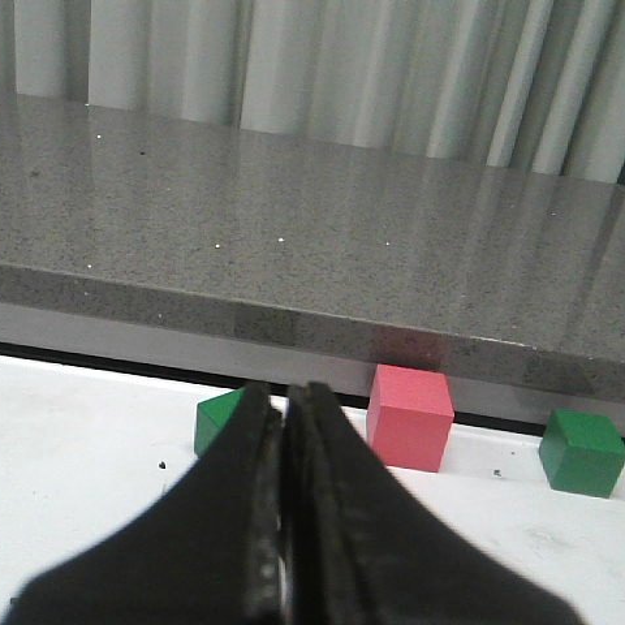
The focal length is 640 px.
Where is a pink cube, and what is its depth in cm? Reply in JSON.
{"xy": [410, 409], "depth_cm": 50.9}
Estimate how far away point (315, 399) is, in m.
0.112
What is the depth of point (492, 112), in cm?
111.6
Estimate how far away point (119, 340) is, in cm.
59.5
